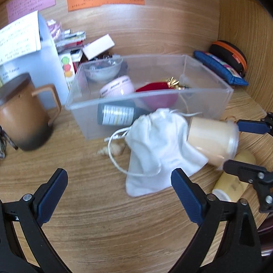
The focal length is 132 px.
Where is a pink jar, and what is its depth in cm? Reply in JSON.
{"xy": [117, 87], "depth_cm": 19.9}
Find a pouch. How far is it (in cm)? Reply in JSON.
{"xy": [153, 144], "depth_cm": 13.1}
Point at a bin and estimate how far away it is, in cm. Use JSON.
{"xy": [205, 95], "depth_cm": 15.6}
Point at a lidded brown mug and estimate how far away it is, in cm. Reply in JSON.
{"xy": [21, 114], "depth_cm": 14.9}
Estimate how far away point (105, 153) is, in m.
0.18
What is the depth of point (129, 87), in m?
0.21
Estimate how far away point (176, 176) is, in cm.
9.7
